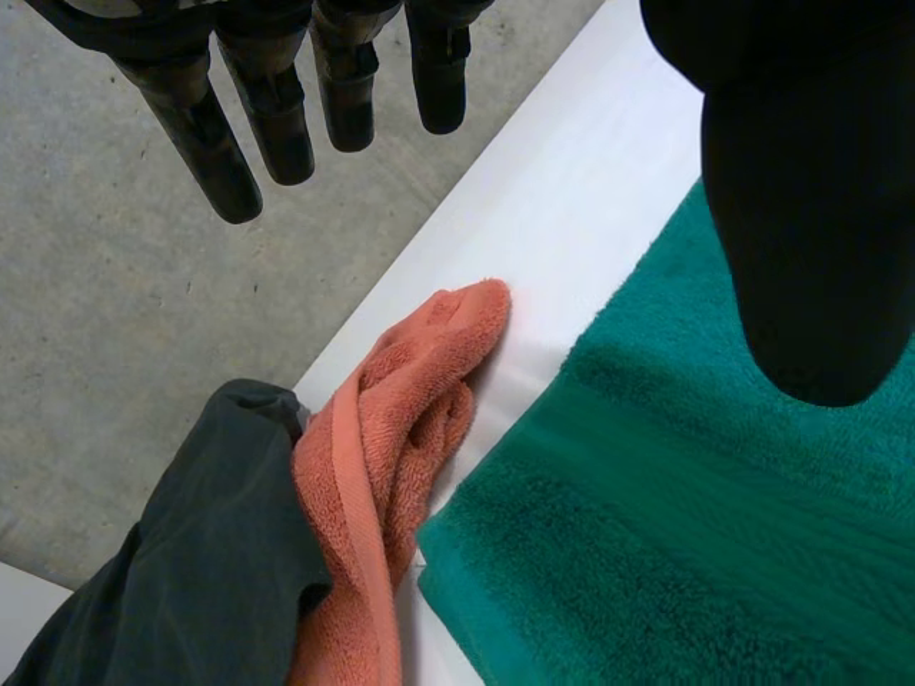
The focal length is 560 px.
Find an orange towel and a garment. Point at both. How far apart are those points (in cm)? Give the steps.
Orange towel: at (373, 450), depth ≈ 27.0 cm
Garment: at (205, 592), depth ≈ 26.1 cm
Difference across the image ≈ 10.2 cm
Depth difference = 27.0 - 26.1 = 0.9 cm
Distance = √(difference across the image² + depth difference²) = √(10.2² + 0.9²) = 10.2 cm
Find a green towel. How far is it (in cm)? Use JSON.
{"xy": [675, 520], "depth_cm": 18.2}
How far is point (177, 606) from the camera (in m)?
0.269
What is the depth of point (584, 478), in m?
0.218
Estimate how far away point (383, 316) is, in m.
0.552
